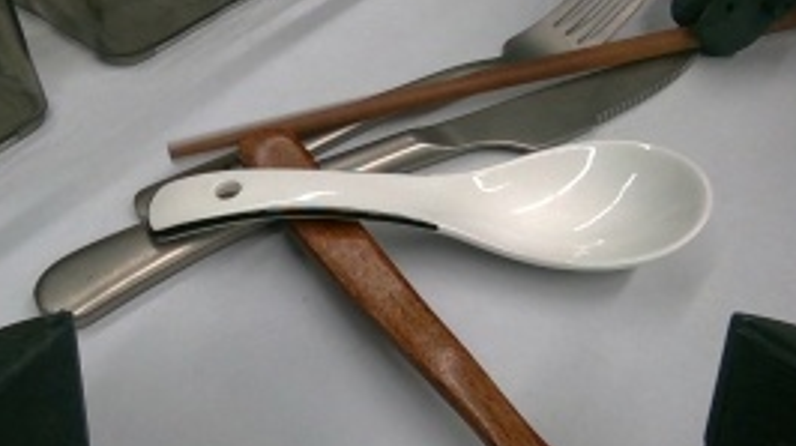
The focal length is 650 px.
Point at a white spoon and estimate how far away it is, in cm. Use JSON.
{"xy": [597, 205], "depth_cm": 16.3}
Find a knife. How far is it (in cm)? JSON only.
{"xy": [121, 264], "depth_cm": 15.3}
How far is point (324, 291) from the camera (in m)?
0.16
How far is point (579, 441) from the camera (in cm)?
13.8
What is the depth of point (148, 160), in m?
0.18
